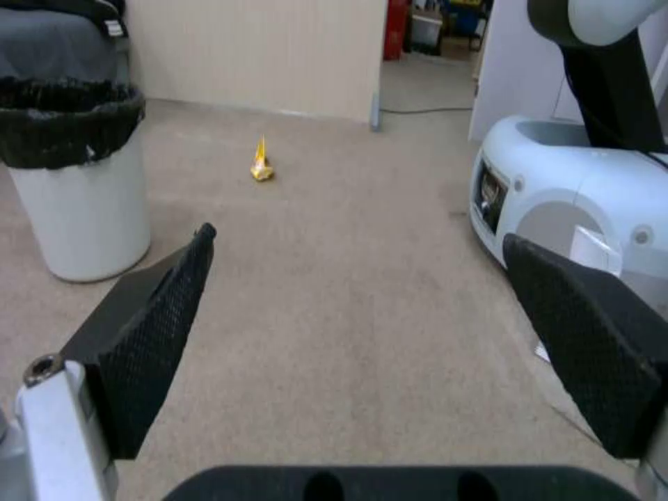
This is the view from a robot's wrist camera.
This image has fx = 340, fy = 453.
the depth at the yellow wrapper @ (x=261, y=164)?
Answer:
That's 43.1 in.
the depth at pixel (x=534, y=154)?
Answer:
That's 27.0 in.
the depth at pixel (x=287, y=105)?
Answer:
That's 63.7 in.
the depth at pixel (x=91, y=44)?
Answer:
That's 49.8 in.
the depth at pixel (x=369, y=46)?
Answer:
That's 59.7 in.
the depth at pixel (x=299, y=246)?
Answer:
That's 31.6 in.
